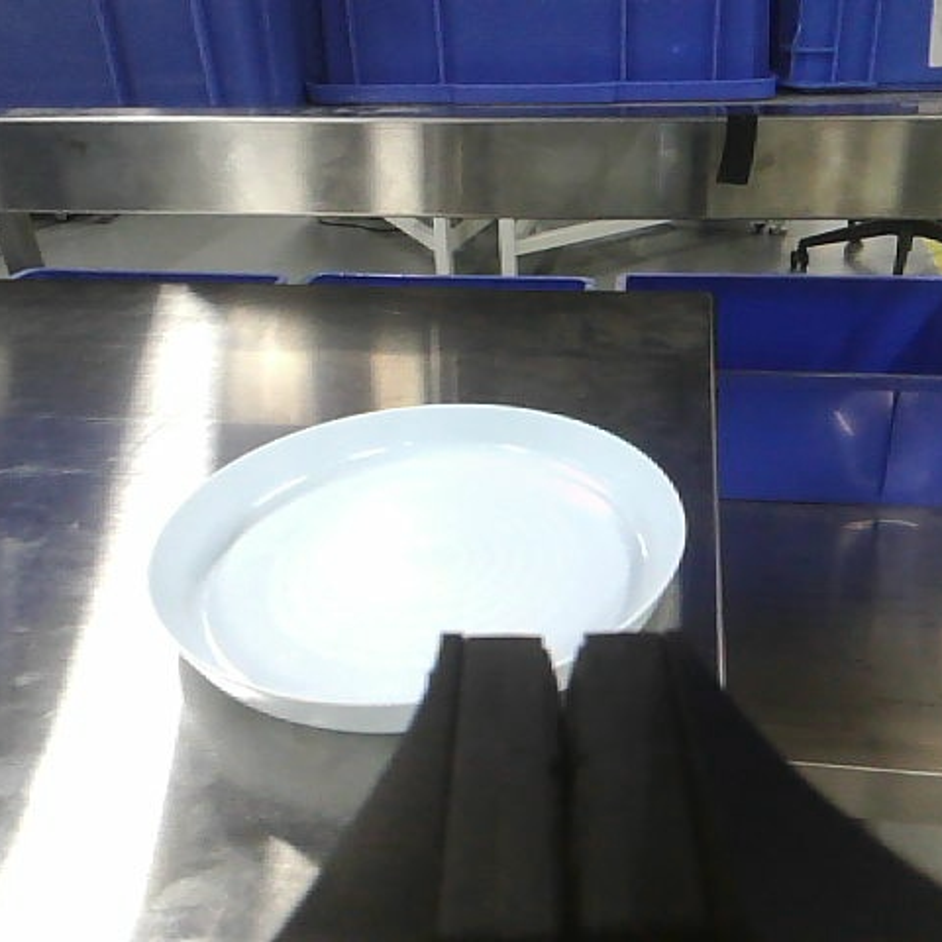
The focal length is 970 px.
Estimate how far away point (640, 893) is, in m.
0.074
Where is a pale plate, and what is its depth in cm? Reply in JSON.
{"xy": [311, 577], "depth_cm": 34.6}
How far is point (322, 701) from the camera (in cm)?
26.9
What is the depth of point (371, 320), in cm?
57.5
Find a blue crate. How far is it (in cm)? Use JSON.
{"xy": [868, 391], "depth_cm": 101.9}
